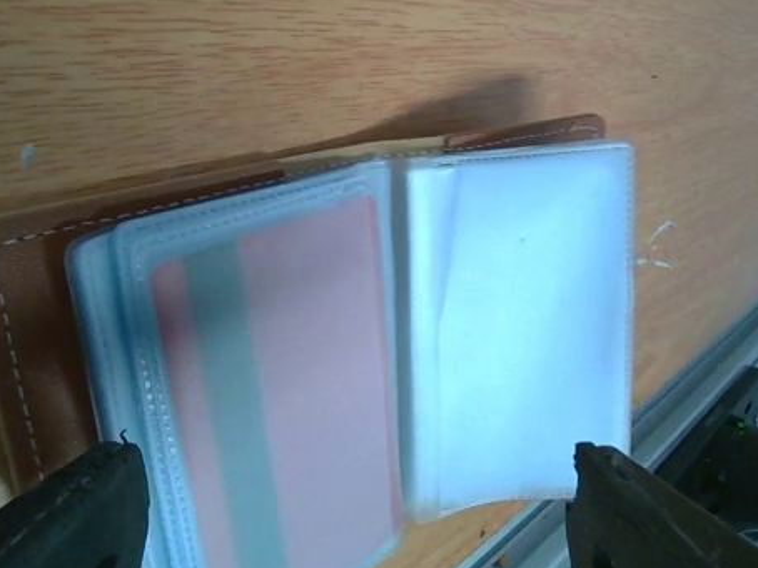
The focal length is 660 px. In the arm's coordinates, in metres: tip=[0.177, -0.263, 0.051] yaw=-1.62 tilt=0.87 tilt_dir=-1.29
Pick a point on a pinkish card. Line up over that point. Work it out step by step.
Pinkish card: pixel (299, 388)
Going straight down, the gripper lands at: (226, 415)
Error right in the image ≈ 0.017 m
Error up in the image ≈ 0.000 m
Image right, in the arm's axes = (cos(yaw), sin(yaw)) = (cos(-1.62), sin(-1.62)) = (-0.049, -0.999)
Image up, in the arm's axes = (-sin(yaw), cos(yaw)) = (0.999, -0.049)
Move = error right × image right + error up × image up = 0.017 × (-0.049, -0.999) + 0.000 × (0.999, -0.049) = (-0.001, -0.017) m
Target = tip + move = (0.177, -0.263) + (-0.001, -0.017) = (0.176, -0.280) m
Length of the move = √((-0.001)² + (-0.017)²) = 0.017 m
Already lined up (within 0.02 m)? 0.017 < 0.02, so yes
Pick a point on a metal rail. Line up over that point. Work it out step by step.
Metal rail: pixel (692, 388)
Going straight down, the gripper lands at: (226, 415)
Error right in the image ≈ 0.325 m
Error up in the image ≈ -0.099 m, ignoring height (the point only appears above the landing spot because of the viewpoint)
Image right, in the arm's axes = (cos(yaw), sin(yaw)) = (cos(-1.62), sin(-1.62)) = (-0.049, -0.999)
Image up, in the arm's axes = (-sin(yaw), cos(yaw)) = (0.999, -0.049)
Move = error right × image right + error up × image up = 0.325 × (-0.049, -0.999) + (-0.099) × (0.999, -0.049) = (-0.115, -0.320) m
Target = tip + move = (0.177, -0.263) + (-0.115, -0.320) = (0.062, -0.583) m
Length of the move = √((-0.115)² + (-0.320)²) = 0.340 m
Already lined up (within 0.02 m)? 0.340 ≥ 0.02, so no
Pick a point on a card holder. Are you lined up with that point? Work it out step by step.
Card holder: pixel (324, 355)
Going straight down, the gripper lands at: (226, 415)
Error right in the image ≈ 0.024 m
Error up in the image ≈ 0.004 m
Image right, in the arm's axes = (cos(yaw), sin(yaw)) = (cos(-1.62), sin(-1.62)) = (-0.049, -0.999)
Image up, in the arm's axes = (-sin(yaw), cos(yaw)) = (0.999, -0.049)
Move = error right × image right + error up × image up = 0.024 × (-0.049, -0.999) + 0.004 × (0.999, -0.049) = (0.003, -0.024) m
Target = tip + move = (0.177, -0.263) + (0.003, -0.024) = (0.180, -0.287) m
Length of the move = √(0.003² + (-0.024)²) = 0.024 m
Lined up (within 0.02 m)? 0.024 ≥ 0.02, so no
